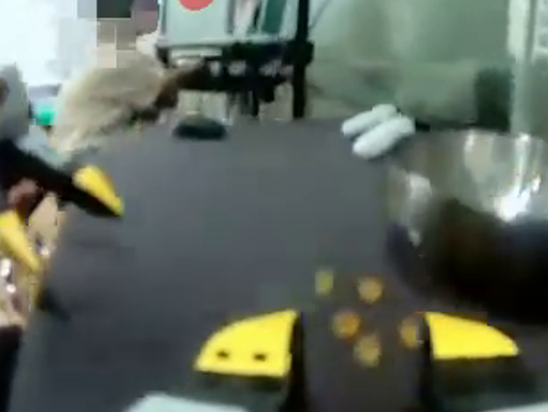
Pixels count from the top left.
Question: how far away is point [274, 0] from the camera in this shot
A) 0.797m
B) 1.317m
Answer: A) 0.797m

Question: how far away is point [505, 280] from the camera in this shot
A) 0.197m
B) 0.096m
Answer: A) 0.197m

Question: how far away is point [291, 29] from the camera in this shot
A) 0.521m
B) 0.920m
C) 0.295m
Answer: B) 0.920m

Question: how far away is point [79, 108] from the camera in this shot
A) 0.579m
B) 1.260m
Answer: B) 1.260m

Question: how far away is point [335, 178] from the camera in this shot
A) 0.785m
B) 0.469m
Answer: B) 0.469m

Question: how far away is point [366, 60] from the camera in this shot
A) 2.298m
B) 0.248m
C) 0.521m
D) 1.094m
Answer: D) 1.094m

